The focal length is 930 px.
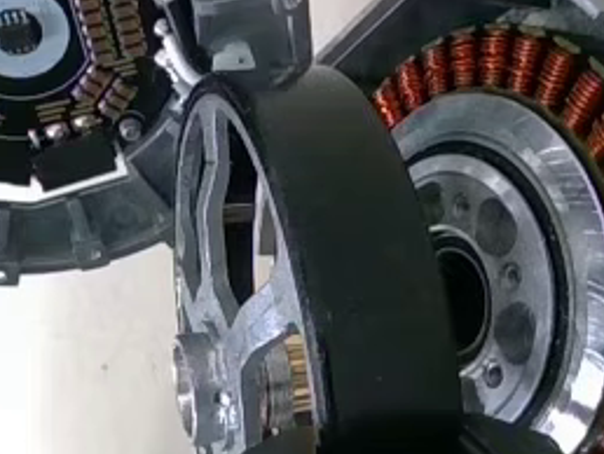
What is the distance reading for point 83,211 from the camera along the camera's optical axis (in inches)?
6.40

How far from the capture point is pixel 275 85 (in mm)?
110

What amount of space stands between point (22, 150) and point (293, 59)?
0.158 ft

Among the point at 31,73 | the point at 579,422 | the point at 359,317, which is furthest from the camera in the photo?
the point at 31,73

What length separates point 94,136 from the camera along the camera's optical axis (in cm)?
15.7

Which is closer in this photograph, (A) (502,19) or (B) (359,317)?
(B) (359,317)

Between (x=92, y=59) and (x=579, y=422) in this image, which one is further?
(x=92, y=59)

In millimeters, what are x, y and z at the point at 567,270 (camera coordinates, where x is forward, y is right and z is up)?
(119, 35, -6)

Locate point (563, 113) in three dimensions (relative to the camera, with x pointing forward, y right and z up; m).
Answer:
(0.121, 0.034, 0.014)

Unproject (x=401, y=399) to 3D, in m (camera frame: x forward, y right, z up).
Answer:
(0.087, 0.010, -0.017)

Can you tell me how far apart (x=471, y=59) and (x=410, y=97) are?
14 millimetres

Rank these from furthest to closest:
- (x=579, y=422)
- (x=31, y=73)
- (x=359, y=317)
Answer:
(x=31, y=73)
(x=579, y=422)
(x=359, y=317)

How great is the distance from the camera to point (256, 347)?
0.131m

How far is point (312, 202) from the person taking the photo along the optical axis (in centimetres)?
9.4

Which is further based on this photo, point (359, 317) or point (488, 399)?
point (488, 399)

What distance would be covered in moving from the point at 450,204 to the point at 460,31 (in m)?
0.025

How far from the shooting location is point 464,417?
3.60 inches

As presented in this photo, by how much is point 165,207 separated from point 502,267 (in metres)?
0.063

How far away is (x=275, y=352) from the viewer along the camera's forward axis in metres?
0.127

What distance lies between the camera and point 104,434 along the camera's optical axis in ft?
1.066

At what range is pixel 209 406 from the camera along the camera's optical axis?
0.147m

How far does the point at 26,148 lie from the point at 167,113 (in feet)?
0.080
